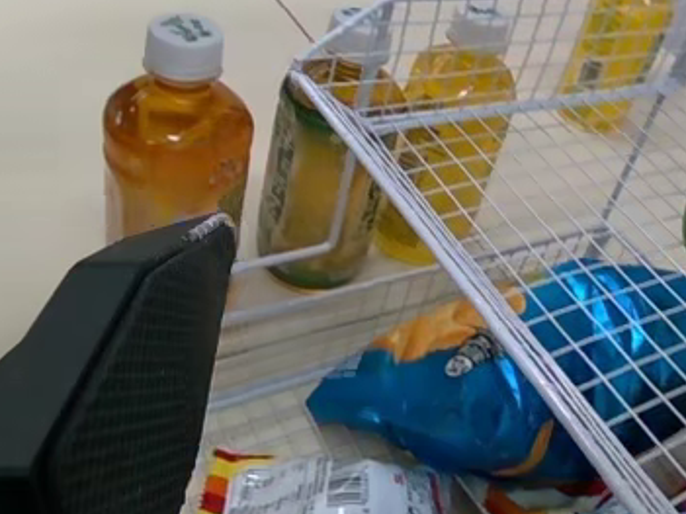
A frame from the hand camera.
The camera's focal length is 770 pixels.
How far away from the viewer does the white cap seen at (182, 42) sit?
Depth: 28.9 centimetres.
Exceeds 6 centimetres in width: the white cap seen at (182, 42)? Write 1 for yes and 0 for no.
0
